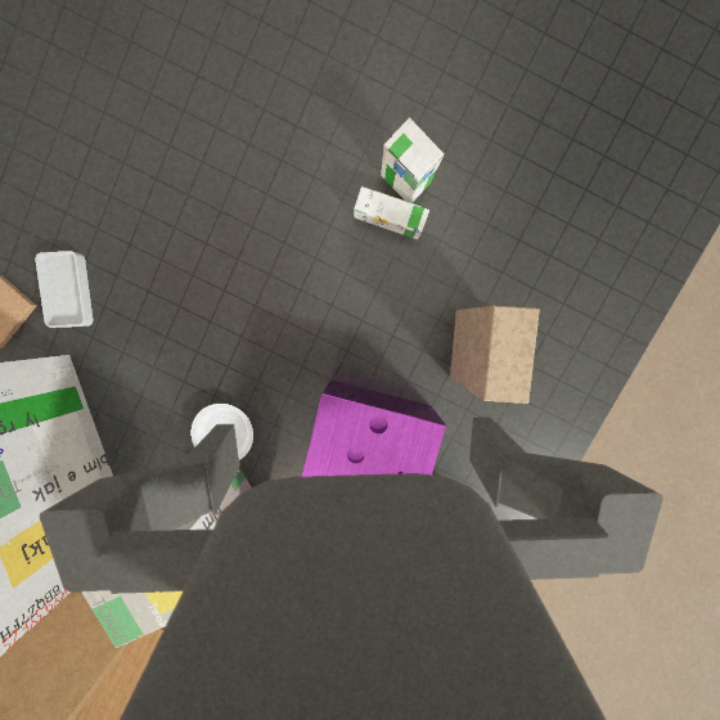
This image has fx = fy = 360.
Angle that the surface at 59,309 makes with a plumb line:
89°
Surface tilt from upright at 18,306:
89°
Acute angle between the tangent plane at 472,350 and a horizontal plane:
90°
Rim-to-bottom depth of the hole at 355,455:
0.6 centimetres
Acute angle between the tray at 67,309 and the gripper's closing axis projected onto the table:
88°
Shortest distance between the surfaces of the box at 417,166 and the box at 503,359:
9.8 centimetres
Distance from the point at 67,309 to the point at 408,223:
30.7 centimetres
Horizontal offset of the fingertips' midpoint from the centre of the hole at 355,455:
5.7 centimetres
